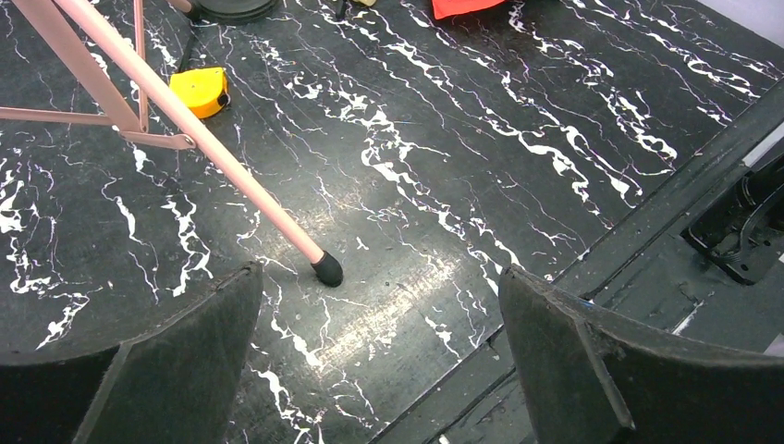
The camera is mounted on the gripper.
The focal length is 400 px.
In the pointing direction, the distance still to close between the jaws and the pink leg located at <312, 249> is one hundred ten millimetres.
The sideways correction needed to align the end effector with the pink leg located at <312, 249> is fifty-six millimetres left.
